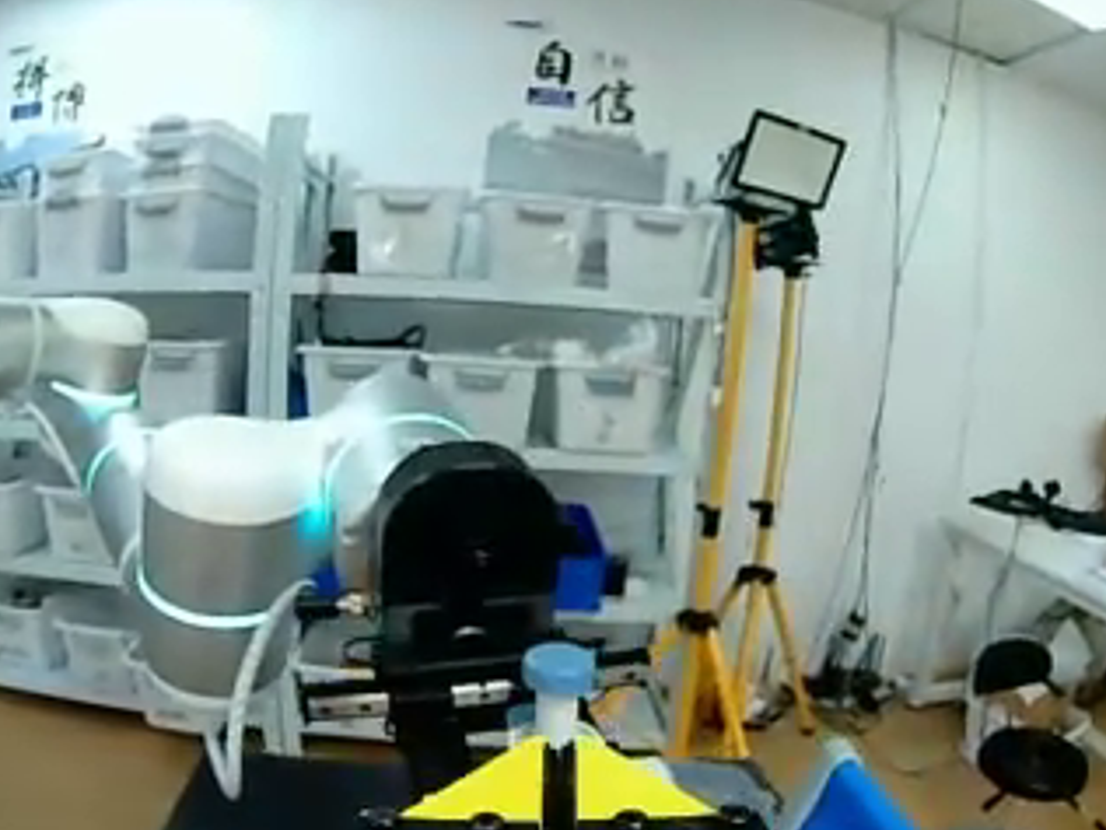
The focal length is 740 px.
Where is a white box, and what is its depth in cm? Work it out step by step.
Location: (607, 400)
Opposite edges: (555, 404), (663, 413)
Span in pixels = √((663 − 555)² + (413 − 404)²) = 108 px
Real span ≈ 27.5 cm
Distance = focal length × real span ÷ span in pixels = 740 × 27.5 ÷ 108 = 188.4 cm
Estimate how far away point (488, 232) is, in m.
1.821
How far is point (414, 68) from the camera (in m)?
2.161
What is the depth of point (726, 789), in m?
0.779
